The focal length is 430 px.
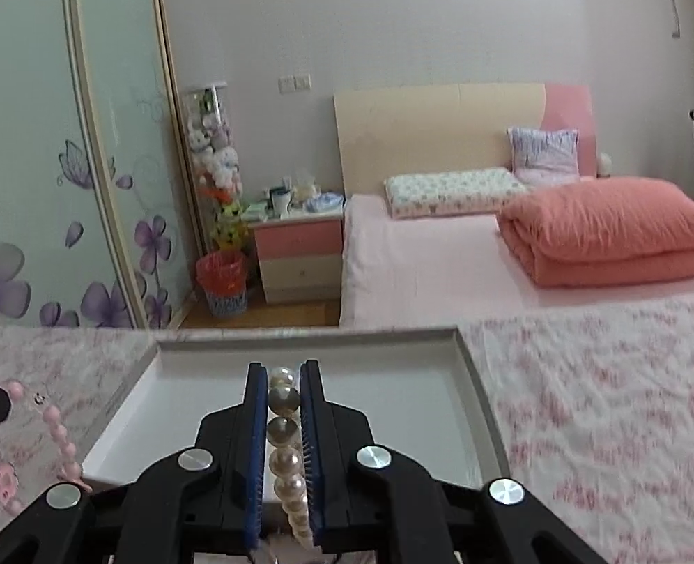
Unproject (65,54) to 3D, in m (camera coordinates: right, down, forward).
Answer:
(-1.031, -0.865, 1.197)

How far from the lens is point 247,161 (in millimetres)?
2288

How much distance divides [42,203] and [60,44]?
2.088ft

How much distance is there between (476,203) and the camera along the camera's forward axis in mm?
1826

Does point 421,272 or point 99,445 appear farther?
point 421,272

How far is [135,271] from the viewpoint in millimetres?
1700

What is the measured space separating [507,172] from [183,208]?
1.75 meters

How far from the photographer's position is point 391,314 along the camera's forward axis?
3.825 feet

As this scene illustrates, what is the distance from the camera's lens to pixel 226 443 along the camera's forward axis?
0.08m

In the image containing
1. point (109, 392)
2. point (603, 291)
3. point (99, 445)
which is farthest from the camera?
point (603, 291)

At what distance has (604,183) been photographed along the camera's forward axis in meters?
1.25

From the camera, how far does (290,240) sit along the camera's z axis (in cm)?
209.3

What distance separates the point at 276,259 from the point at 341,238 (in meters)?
0.34

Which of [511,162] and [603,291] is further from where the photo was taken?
[511,162]

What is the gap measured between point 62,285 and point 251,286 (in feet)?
3.77

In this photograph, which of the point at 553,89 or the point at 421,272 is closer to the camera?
the point at 421,272

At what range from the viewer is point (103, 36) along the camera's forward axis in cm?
140.6

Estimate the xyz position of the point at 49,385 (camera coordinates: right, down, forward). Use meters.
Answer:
(-0.351, 0.130, 0.415)

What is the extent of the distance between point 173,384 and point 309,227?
1685 mm

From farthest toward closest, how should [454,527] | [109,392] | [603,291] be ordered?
[603,291] → [109,392] → [454,527]

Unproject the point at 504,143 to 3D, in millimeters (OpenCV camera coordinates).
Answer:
(866, -725, 2133)

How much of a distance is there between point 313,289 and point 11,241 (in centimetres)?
145.9

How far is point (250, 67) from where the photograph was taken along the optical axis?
208.1 cm
